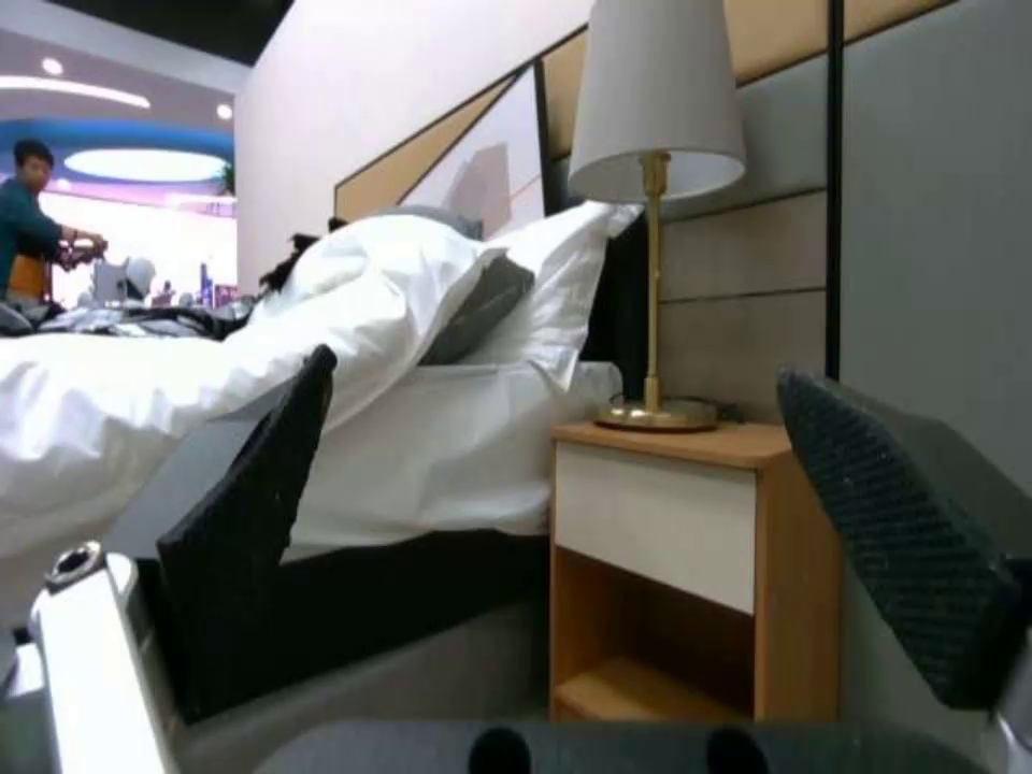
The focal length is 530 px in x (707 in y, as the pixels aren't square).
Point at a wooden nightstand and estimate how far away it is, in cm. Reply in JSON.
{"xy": [697, 557], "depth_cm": 72.2}
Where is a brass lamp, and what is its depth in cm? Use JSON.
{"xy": [657, 138], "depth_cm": 77.4}
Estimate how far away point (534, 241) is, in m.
1.120
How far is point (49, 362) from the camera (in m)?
0.544
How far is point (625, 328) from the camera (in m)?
1.143
